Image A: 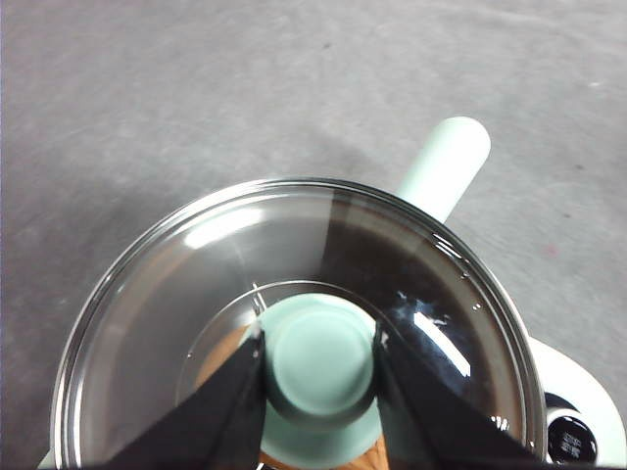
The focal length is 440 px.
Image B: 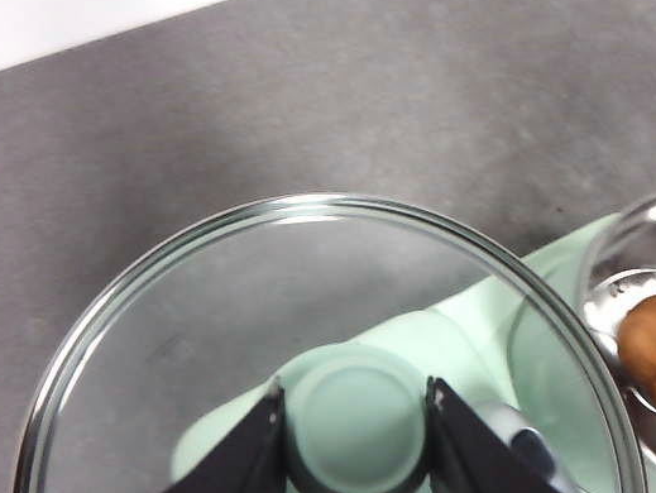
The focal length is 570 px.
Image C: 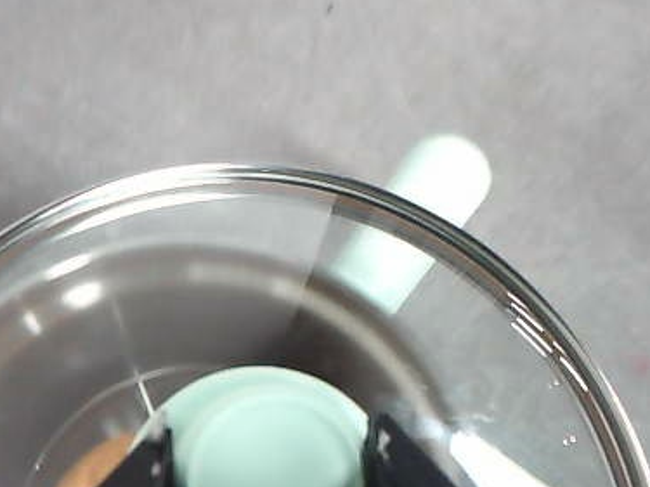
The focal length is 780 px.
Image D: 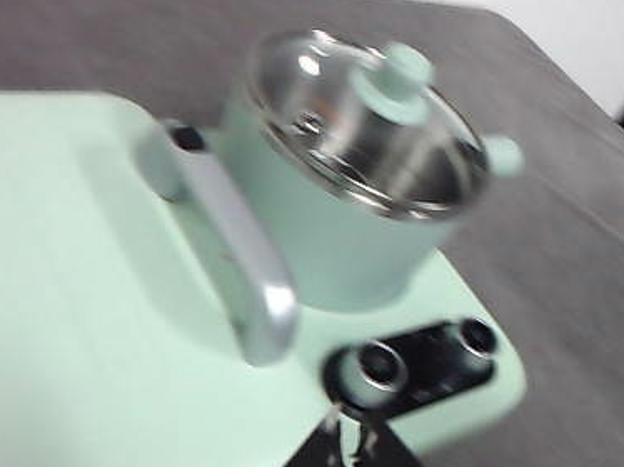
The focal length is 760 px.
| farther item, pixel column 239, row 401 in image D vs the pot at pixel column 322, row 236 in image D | the pot at pixel column 322, row 236 in image D |
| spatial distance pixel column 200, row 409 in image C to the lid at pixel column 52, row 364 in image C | 0.069 metres |
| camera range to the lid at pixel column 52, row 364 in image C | 0.168 metres |
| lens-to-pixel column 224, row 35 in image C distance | 0.443 metres |
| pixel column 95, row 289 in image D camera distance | 0.352 metres |
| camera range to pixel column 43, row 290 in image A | 0.291 metres |
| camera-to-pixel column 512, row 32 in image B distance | 0.502 metres |
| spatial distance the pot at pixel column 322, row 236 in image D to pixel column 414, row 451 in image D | 0.127 metres |
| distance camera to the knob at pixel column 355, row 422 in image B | 0.104 metres |
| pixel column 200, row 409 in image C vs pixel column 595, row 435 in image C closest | pixel column 200, row 409 in image C |
